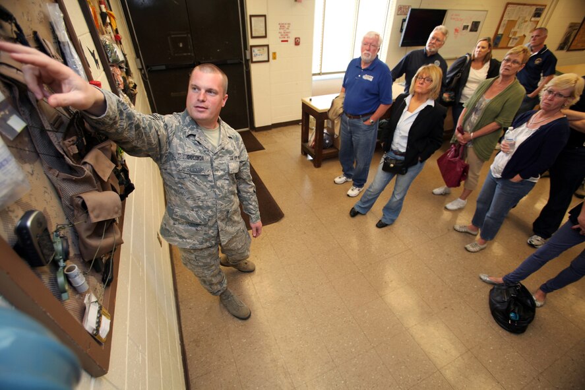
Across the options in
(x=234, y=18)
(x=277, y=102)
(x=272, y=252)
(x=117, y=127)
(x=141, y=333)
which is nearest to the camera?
(x=117, y=127)

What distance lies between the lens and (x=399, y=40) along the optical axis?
4.93 meters

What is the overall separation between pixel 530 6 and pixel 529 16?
213 millimetres

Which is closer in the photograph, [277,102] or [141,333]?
[141,333]

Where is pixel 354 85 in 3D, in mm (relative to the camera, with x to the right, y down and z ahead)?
(606, -1070, 2543)

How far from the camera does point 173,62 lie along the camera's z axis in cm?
376

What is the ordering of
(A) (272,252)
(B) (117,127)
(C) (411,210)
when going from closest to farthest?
(B) (117,127) → (A) (272,252) → (C) (411,210)

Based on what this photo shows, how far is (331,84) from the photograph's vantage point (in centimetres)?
527

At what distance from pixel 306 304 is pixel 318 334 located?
229 mm

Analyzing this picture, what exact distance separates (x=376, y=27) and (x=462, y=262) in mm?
4548

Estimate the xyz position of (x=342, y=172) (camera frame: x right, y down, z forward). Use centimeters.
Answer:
(67, -30, 347)

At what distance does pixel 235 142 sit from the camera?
135 cm

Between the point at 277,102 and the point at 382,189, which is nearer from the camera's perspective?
the point at 382,189

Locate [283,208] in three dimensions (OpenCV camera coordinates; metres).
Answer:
(-0.10, 0.15, 2.88)

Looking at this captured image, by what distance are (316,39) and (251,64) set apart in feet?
5.00

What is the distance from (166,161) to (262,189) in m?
2.03

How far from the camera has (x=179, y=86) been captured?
397cm

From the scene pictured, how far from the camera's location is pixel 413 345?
1.74 m

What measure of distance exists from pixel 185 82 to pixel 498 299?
4.51 metres

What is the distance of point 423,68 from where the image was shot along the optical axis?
1.92 meters

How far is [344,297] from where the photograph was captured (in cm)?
202

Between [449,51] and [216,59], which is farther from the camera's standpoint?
[449,51]

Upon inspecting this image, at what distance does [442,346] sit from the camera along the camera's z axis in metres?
1.74
